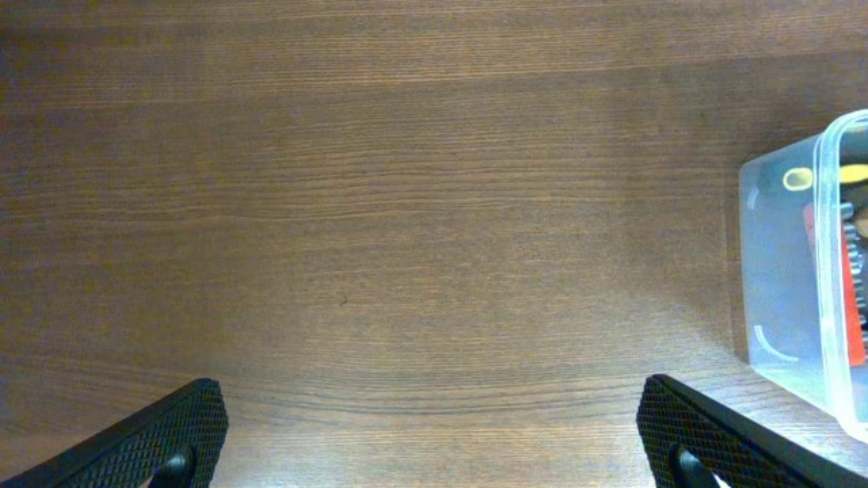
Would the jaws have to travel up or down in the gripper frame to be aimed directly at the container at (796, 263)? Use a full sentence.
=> For pointing at the container at (796, 263), the required vertical shift in the end effector's frame is down.
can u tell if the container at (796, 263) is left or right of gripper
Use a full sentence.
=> The container at (796, 263) lies to the gripper's right.
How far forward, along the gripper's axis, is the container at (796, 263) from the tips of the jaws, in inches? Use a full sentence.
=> The remaining forward travel before the fingers are even with the container at (796, 263) is 7.3 inches.
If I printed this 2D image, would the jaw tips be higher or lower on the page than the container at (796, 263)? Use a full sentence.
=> In the 2D image, the jaw tips appear lower than the container at (796, 263).
